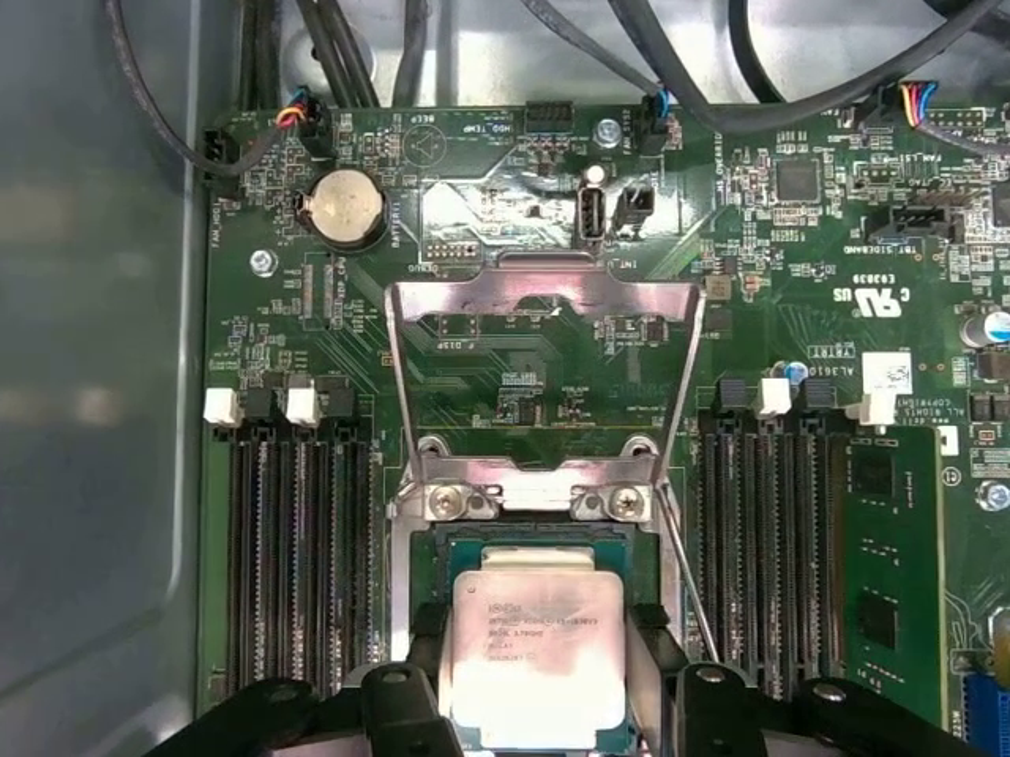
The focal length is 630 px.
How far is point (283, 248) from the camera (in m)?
0.172
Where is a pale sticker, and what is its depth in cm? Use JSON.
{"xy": [886, 369], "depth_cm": 16.6}
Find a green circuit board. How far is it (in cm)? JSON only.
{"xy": [766, 220], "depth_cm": 17.0}
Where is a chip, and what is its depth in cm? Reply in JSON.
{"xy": [797, 177], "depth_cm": 17.0}
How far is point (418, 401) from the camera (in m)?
0.168
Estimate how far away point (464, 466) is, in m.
0.163
